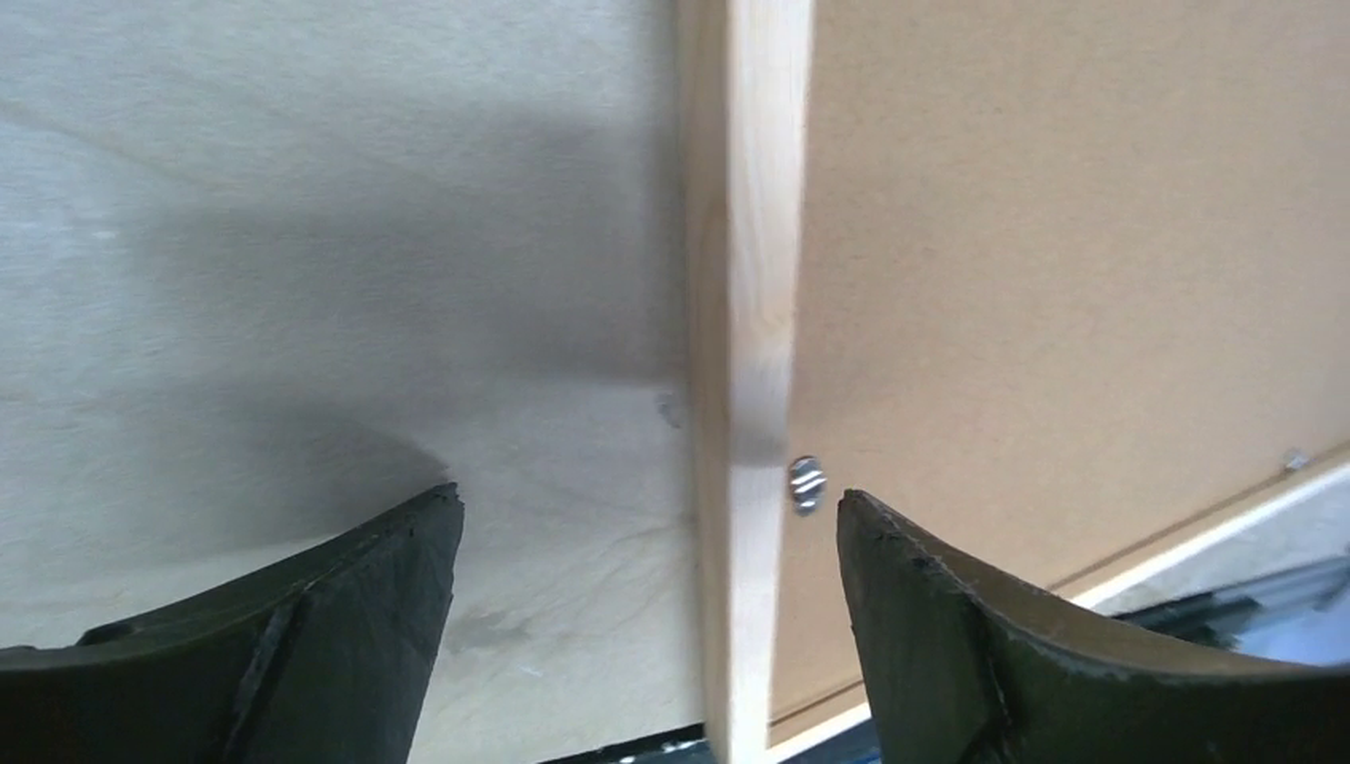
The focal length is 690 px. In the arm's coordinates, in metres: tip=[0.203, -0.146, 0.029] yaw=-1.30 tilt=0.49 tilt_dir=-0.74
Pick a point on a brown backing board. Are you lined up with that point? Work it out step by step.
Brown backing board: at (1070, 366)
Where the gripper would land: (620, 453)
Offset right in the picture ≈ 0.149 m
Offset up in the picture ≈ -0.009 m (measured parallel to the ground, though from here the point appears above the landing spot)
Picture right, in the arm's axes = (cos(yaw), sin(yaw)) = (cos(-1.30), sin(-1.30)) = (0.267, -0.964)
Picture up, in the arm's axes = (-sin(yaw), cos(yaw)) = (0.964, 0.267)
Move = offset right * picture right + offset up * picture up = 0.149 * (0.267, -0.964) + (-0.009) * (0.964, 0.267) = (0.031, -0.146) m
Target = tip + move = (0.203, -0.146) + (0.031, -0.146) = (0.234, -0.292) m
Distance to move = sqrt(0.031^2 + (-0.146)^2) = 0.149 m
Lined up (within 0.02 m)? 0.149 >= 0.02, so no
